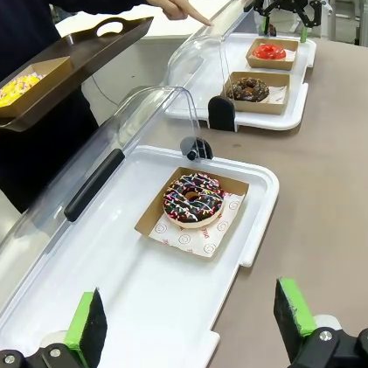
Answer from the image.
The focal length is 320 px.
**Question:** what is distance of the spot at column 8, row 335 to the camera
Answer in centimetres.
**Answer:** Roughly 39.7 cm

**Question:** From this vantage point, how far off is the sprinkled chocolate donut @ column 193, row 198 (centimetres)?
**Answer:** Roughly 47.6 cm

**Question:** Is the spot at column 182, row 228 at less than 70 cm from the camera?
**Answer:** Yes

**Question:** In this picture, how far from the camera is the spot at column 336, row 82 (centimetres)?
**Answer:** Roughly 70.0 cm

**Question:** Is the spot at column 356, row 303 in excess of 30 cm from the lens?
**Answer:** Yes

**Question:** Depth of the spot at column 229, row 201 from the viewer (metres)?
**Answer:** Roughly 0.481 m

